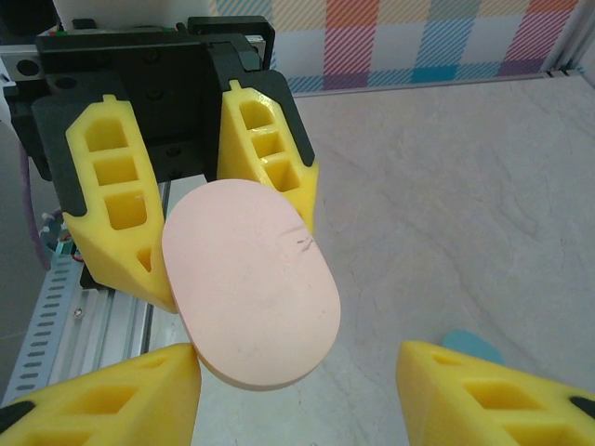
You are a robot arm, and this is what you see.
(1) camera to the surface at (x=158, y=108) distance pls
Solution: 143 mm
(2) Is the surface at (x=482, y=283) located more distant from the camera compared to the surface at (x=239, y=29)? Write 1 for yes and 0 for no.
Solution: 1
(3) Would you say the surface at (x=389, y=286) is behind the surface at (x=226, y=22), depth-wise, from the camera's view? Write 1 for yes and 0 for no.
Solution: 1
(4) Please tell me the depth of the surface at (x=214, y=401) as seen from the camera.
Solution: 350 mm
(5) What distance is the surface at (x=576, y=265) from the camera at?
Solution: 423 mm
